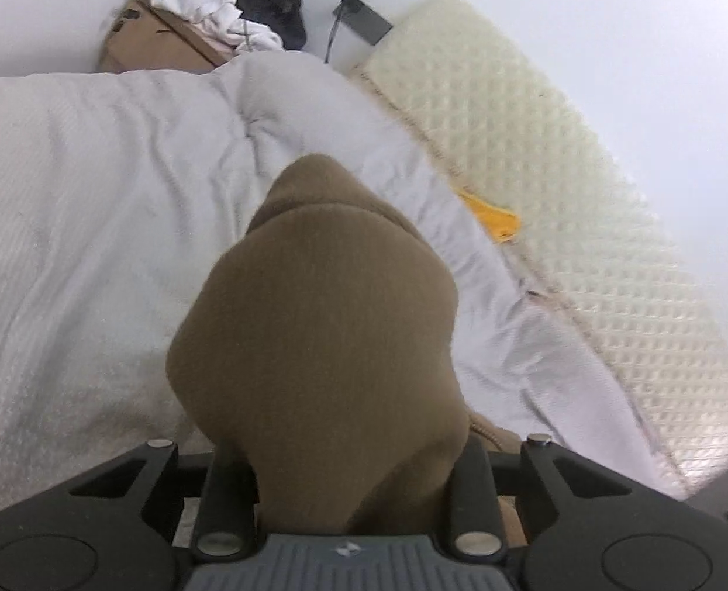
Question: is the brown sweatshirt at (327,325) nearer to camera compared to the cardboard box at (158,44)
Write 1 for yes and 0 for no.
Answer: 1

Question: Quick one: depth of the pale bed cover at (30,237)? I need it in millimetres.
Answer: about 266 mm

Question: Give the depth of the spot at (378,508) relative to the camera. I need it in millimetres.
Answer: about 76 mm

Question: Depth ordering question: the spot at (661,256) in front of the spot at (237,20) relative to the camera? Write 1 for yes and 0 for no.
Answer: 0

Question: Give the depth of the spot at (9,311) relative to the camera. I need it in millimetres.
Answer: about 220 mm

